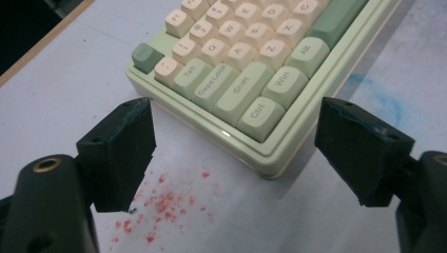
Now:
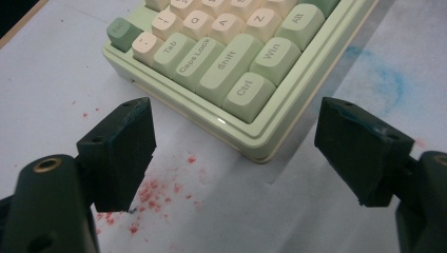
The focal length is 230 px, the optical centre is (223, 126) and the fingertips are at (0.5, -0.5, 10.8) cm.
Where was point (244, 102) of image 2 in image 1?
[257, 124]
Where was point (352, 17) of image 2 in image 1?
[354, 49]
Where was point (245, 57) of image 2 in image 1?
[258, 83]
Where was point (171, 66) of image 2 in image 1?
[190, 89]
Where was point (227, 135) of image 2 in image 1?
[240, 152]
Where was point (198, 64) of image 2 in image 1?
[215, 88]
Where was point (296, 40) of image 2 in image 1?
[304, 69]
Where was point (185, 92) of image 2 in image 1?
[202, 112]
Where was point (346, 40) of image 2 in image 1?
[349, 69]
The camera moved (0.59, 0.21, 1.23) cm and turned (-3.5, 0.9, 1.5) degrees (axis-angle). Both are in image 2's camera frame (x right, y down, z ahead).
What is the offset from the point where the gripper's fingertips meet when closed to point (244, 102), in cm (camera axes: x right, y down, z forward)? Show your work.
Same point in image 1: (257, 124)
Lens distortion: small
With the camera's turn undone = (257, 124) rotated by (3.5, -0.9, -1.5) degrees = (253, 109)
Disparity in x = 253 - 244 = 9 px, too small to triangulate
Depth by eye: about 10.5 cm
Right of the camera = (x - centre x) * depth / focal length = (244 - 223) * 10.5 / 230 = 1.0 cm
Down from the camera = (y - centre y) * depth / focal length = (102 - 126) * 10.5 / 230 = -1.1 cm
From the fingertips = (right, down, depth) - fingertips = (1.0, -1.1, 10.5) - (0.5, -0.5, 10.8) = (0.5, -0.6, -0.3) cm
If I closed now, would that point be between the fingertips? yes
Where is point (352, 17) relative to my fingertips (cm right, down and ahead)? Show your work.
Same point in image 1: (354, 49)
Lens distortion: small, but there's too little parallax to triangulate reliably
Depth by eye: about 11.6 cm
Right of the camera = (x - centre x) * depth / focal length = (352 - 223) * 11.6 / 230 = 6.5 cm
Down from the camera = (y - centre y) * depth / focal length = (17 - 126) * 11.6 / 230 = -5.5 cm
From the fingertips = (right, down, depth) - fingertips = (6.5, -5.5, 11.6) - (0.5, -0.5, 10.8) = (6.0, -5.0, 0.8) cm
If I closed now, would that point be between the fingertips? no
